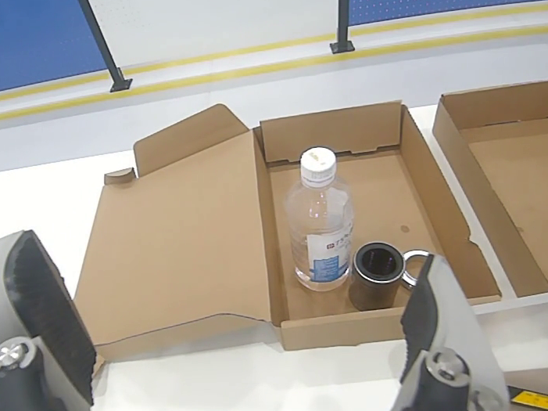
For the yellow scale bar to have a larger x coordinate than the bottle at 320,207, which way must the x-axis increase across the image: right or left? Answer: right
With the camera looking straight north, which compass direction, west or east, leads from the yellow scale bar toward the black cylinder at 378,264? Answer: west
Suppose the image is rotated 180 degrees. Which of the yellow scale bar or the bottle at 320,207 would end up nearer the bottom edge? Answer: the bottle
